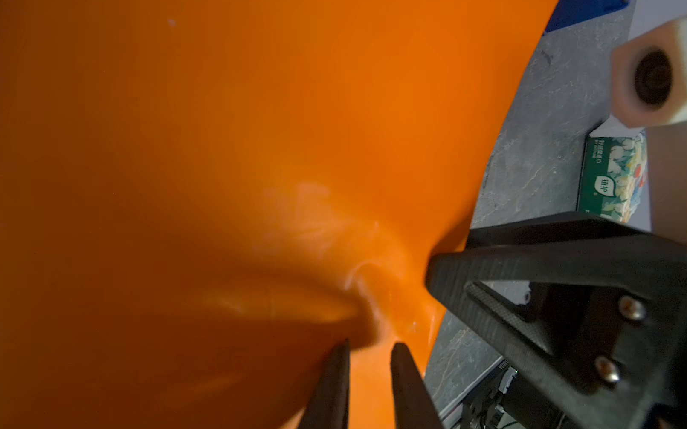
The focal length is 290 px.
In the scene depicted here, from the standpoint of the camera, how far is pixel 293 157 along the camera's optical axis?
6.7 cm

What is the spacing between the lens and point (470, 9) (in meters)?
0.082

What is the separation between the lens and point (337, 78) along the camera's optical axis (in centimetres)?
6.6

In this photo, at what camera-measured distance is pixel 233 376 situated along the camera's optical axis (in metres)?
0.084

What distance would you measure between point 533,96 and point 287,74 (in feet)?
1.009

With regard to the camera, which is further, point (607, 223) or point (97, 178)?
point (607, 223)

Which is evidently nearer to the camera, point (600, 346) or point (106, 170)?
point (106, 170)

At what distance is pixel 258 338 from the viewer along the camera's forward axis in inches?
3.34

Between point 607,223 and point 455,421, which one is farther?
point 455,421

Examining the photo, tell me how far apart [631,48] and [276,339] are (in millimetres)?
156

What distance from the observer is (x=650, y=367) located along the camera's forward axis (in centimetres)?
8.4

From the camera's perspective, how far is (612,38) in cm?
35.8

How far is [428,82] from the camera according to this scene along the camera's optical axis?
80mm

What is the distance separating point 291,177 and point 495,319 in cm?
8.9

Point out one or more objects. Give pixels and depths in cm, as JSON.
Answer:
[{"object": "patterned tissue packet", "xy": [613, 177], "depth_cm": 37.4}, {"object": "paper", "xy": [214, 124], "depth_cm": 5.7}]

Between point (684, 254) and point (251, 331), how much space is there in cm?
12.7

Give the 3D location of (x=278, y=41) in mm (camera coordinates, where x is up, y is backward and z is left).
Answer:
(33, -57, 13)

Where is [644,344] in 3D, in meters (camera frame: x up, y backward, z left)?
(-0.038, -0.085, -0.094)
